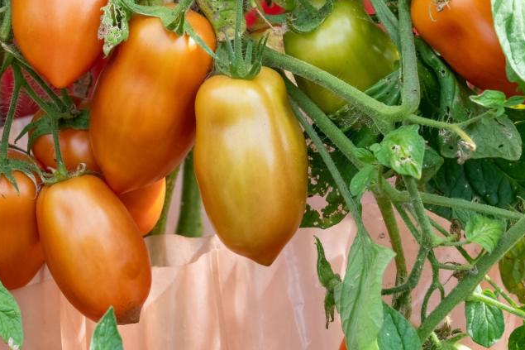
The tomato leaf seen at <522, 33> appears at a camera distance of 61.2 cm.
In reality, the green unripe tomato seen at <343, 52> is 4.7 cm wide.
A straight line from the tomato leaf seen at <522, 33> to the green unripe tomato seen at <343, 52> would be 10.2 cm long.
